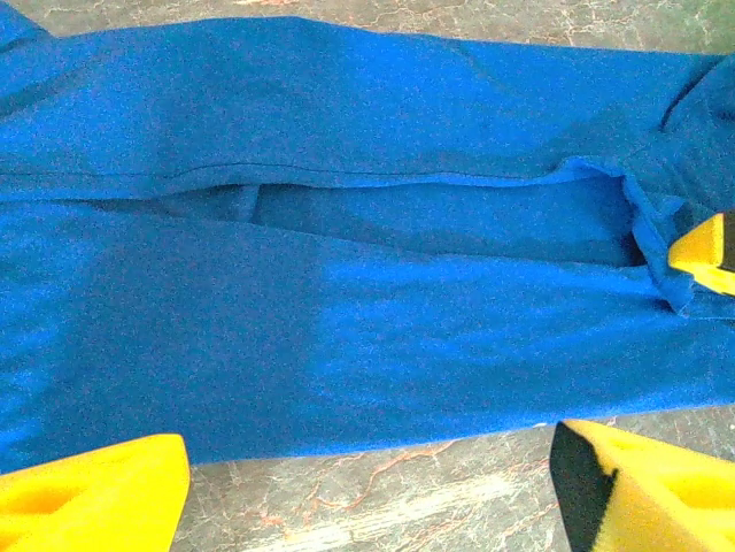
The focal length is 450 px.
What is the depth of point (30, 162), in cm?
20.1
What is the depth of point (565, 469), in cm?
8.7
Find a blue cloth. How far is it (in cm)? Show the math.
Location: (294, 236)
Endpoints: (367, 32), (367, 447)
Apparent span = 447 - 32 = 415 px
True span ≈ 24.1 cm
Depth = focal length · true span / apparent span = 450 · 24.1 / 415 = 26.1 cm
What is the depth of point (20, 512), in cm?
6.9
